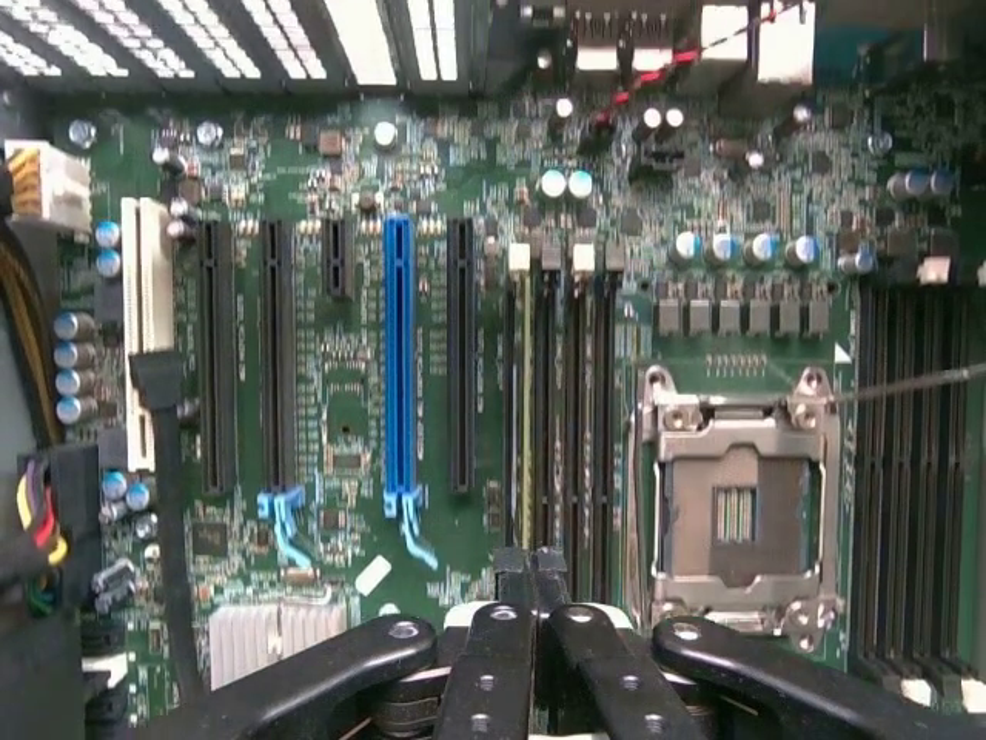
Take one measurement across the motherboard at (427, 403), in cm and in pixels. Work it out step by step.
Actual size ≈ 27.3 cm
Endpoints: (60, 417), (861, 388)
Apparent size = √((861 - 60)² + (417 - 388)²) = 802 px
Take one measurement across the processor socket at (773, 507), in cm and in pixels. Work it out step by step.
Actual size ≈ 6.6 cm
Endpoints: (656, 509), (838, 507)
Apparent size = √((838 - 656)² + (509 - 507)²) = 182 px
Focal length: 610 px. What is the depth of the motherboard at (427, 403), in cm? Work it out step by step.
Depth = focal length × actual size / apparent size = 610 × 27.3 / 802 = 20.8 cm
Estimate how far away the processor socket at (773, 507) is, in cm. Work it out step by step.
Depth = focal length × actual size / apparent size = 610 × 6.6 / 182 = 22.1 cm
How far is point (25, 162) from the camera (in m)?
0.17
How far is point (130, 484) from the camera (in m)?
0.20
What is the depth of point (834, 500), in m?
0.21
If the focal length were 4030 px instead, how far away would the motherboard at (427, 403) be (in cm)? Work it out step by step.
Depth = focal length × actual size / apparent size = 4030 × 27.3 / 802 = 137.2 cm
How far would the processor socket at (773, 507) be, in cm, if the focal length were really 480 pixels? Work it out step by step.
Depth = focal length × actual size / apparent size = 480 × 6.6 / 182 = 17.4 cm
